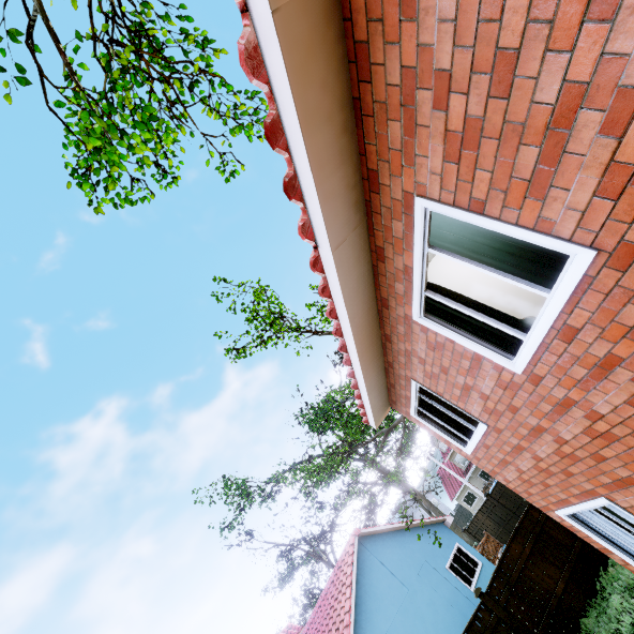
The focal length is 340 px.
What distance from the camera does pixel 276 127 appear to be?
9.27ft

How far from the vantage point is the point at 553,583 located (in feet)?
33.3

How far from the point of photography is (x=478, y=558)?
1821cm

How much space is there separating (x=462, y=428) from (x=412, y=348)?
8.90ft

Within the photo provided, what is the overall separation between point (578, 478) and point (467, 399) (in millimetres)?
1724

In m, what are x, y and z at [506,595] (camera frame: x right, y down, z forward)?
(5.54, 8.13, 10.18)

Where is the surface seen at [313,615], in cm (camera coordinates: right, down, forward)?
(-17, 1624, 1904)

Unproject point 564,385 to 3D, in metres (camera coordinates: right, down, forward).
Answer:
(2.60, 0.71, 3.61)

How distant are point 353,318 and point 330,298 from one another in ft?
1.52

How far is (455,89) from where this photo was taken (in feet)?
7.16

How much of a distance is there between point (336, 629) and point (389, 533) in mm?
4907

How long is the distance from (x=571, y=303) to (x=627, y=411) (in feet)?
4.68

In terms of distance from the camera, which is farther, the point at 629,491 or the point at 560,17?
the point at 629,491

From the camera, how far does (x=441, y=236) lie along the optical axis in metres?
3.44

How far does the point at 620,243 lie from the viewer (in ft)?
7.27

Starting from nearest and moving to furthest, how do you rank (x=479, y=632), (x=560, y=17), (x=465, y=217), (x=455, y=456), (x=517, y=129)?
(x=560, y=17) < (x=517, y=129) < (x=465, y=217) < (x=479, y=632) < (x=455, y=456)

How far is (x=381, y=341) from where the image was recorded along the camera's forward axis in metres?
5.94

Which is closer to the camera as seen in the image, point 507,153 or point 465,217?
point 507,153

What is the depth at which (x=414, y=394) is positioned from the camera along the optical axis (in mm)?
6738

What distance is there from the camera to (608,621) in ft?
28.5

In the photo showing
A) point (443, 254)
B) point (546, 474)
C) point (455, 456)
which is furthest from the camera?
point (455, 456)

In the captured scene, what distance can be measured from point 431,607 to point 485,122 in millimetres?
19413

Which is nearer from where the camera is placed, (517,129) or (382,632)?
(517,129)
